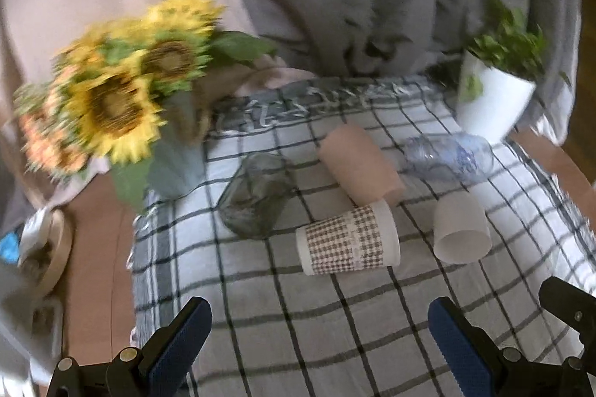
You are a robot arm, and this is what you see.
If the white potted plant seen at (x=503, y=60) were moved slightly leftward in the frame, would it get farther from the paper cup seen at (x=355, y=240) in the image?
No.
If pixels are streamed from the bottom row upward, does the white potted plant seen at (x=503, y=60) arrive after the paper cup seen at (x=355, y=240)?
Yes.
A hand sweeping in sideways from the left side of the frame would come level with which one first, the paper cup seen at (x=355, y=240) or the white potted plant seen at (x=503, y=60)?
The paper cup.
